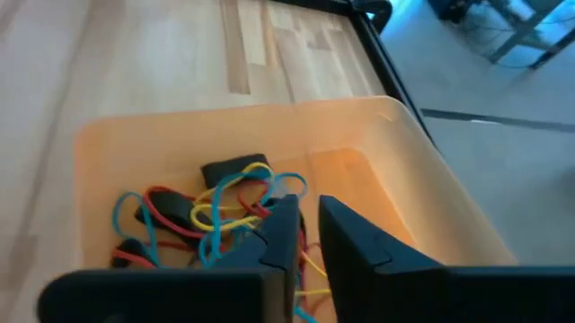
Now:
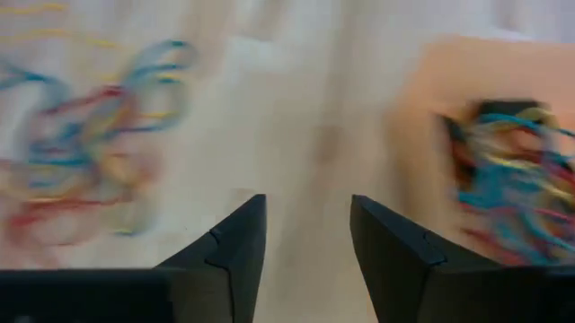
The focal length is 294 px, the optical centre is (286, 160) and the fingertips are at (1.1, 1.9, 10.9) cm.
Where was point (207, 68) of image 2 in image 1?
out of view
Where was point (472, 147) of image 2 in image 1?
[192, 219]
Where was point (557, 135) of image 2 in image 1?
[284, 180]
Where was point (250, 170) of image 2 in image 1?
out of view
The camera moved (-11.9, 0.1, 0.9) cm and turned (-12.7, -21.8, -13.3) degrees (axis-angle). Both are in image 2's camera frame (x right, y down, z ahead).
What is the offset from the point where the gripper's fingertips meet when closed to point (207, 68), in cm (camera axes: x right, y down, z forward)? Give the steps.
In image 1: out of view, so can't triangulate
Depth by eye ≈ 23.7 cm
Right of the camera = (x - centre x) * depth / focal length = (207 - 286) * 23.7 / 294 = -6.4 cm
Down from the camera = (y - centre y) * depth / focal length = (68 - 160) * 23.7 / 294 = -7.4 cm
From the fingertips = (right, down, depth) - fingertips = (-6.4, -7.4, 23.7) - (1.1, 1.9, 10.9) = (-7.5, -9.3, 12.8) cm
Between the fingers? no
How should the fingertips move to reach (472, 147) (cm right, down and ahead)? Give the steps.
In image 1: (192, 219)
Lens distortion: small
With the camera's turn undone = (192, 219) rotated by (12.7, 21.8, 13.3) degrees = (304, 143)
Disparity in x = 304 - 472 = -168 px
Pixels from centre = 304 - 286 = 18 px
Depth = (focal length * move right - pixels from centre * move ahead) / disparity = (294 * (-11.9) - 18 * 0.9) / (-168) = (-3498.6 - 16.2) / (-168) = -3514.8 / (-168) = 20.9 cm
Right of the camera = (x - centre x) * depth / focal length = (472 - 286) * 20.9 / 294 = 13.2 cm
Down from the camera = (y - centre y) * depth / focal length = (147 - 160) * 20.9 / 294 = -0.9 cm
From the fingertips = (right, down, depth) - fingertips = (13.2, -0.9, 20.9) - (1.1, 1.9, 10.9) = (12.1, -2.8, 10.0) cm
Between the fingers? no
